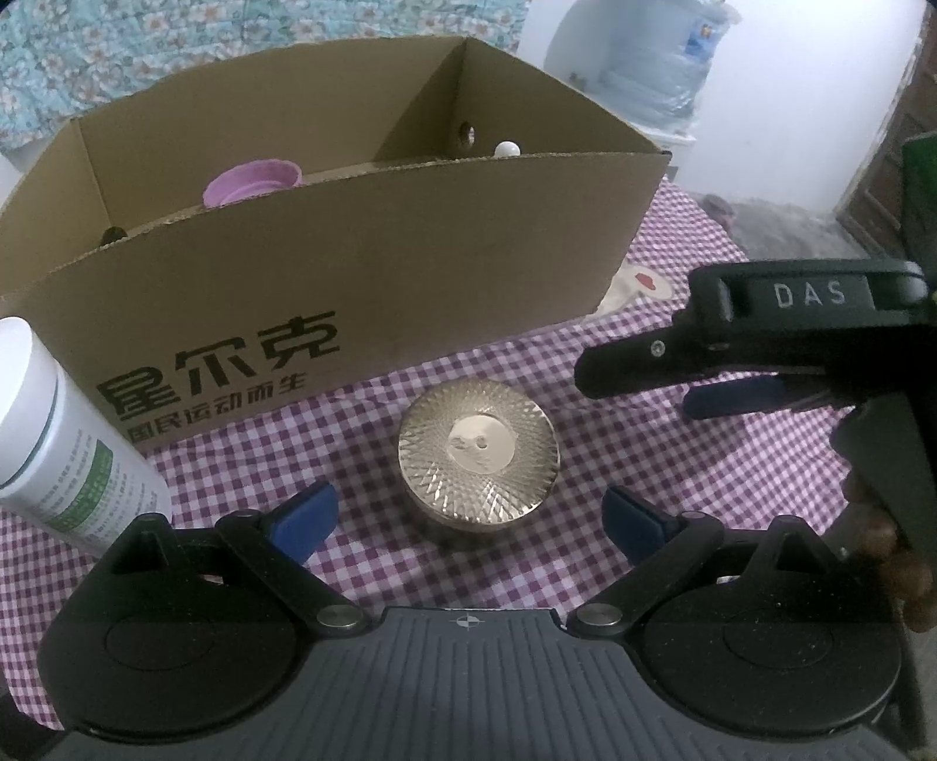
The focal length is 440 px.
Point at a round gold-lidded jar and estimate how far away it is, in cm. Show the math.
Pixel: (478, 453)
Endpoints: (399, 456), (558, 456)
Apparent span = 558 − 399 = 159 px
Real span ≈ 5.3 cm
Depth = focal length × real span / apparent span = 440 × 5.3 / 159 = 14.7 cm
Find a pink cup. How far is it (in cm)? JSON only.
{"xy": [252, 181], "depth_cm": 26.1}
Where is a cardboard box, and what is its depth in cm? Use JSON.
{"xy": [351, 257], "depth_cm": 13.9}
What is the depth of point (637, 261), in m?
0.311
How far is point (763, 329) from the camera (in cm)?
9.3
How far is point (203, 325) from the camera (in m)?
0.129
